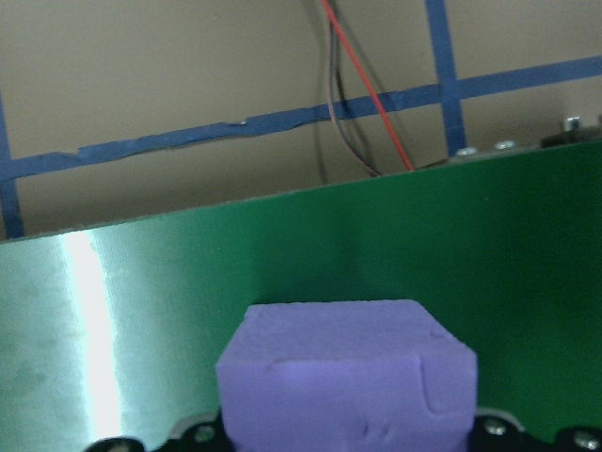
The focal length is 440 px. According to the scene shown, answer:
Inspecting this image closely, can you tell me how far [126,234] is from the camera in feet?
0.537

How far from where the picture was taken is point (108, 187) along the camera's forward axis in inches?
9.10

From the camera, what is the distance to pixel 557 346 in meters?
0.165

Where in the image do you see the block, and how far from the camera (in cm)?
[347,378], 11.1 cm

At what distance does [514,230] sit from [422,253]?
3.5 centimetres

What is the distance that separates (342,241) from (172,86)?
0.131m

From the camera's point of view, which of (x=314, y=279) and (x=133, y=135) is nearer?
(x=314, y=279)

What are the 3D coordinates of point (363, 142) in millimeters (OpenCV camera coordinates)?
(31, -43, 227)

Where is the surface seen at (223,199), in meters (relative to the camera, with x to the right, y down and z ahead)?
(-0.043, -0.014, 0.230)

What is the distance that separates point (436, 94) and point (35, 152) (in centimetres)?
21.4

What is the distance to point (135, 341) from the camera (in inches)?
6.54

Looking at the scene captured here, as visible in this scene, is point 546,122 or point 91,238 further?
point 546,122

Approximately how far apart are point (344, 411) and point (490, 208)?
0.095 metres

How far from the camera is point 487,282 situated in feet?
0.538

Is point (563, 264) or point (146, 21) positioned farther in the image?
point (146, 21)

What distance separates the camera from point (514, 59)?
0.735ft

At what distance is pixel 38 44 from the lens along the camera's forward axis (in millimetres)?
227

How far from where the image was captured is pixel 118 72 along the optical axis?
0.227 metres
